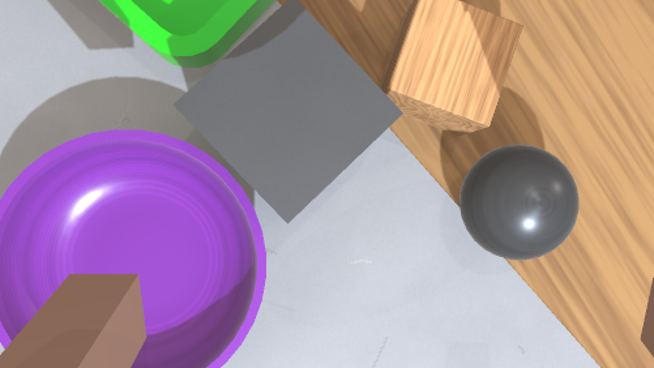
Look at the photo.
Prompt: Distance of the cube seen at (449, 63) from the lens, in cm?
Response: Its depth is about 19.2 cm.

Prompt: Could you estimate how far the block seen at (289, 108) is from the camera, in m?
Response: It's roughly 0.176 m from the lens.

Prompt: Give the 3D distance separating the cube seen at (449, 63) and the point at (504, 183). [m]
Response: They're about 0.042 m apart.

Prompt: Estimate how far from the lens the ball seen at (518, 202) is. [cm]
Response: 18.9 cm, roughly.

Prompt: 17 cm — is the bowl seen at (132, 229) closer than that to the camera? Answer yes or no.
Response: No.

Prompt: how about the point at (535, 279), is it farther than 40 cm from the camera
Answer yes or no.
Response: No.

